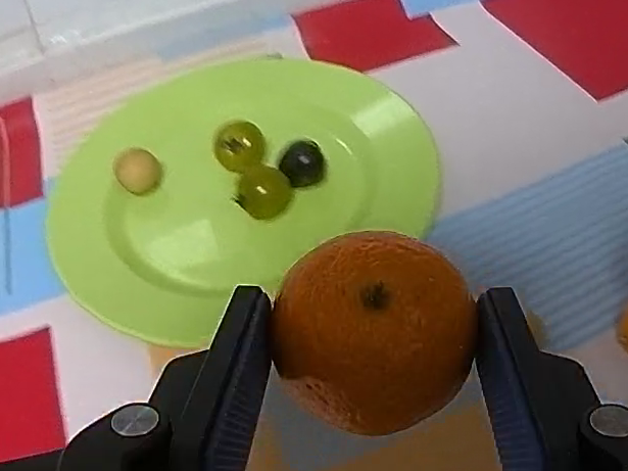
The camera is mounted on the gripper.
* **the large orange at (371,315) width (centimeters):** 3.6
* **distance from camera to the large orange at (371,315) (centimeters):** 9.9
* **sensor-to-green plate at (155,264) distance (centimeters):** 30.3
